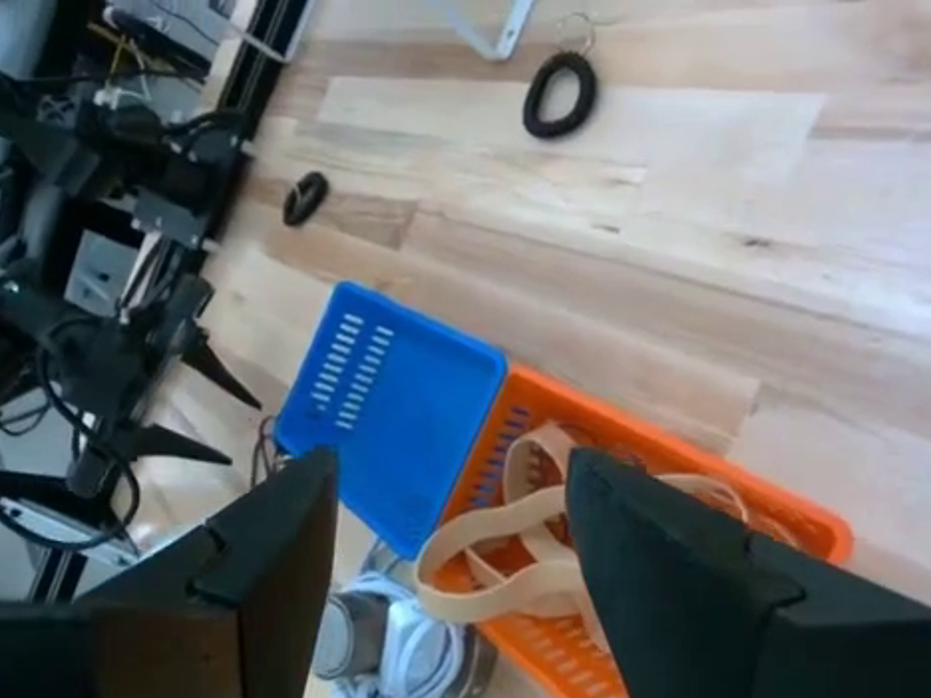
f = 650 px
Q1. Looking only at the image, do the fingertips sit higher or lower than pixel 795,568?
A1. higher

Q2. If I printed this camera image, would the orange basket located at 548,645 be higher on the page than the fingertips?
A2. no

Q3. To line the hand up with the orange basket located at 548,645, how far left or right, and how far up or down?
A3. right by 57 mm, then down by 160 mm

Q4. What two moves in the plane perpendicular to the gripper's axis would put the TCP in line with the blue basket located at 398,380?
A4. left by 8 mm, then down by 109 mm

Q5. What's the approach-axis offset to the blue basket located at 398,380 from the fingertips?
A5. 308 mm

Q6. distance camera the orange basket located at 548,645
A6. 283 mm

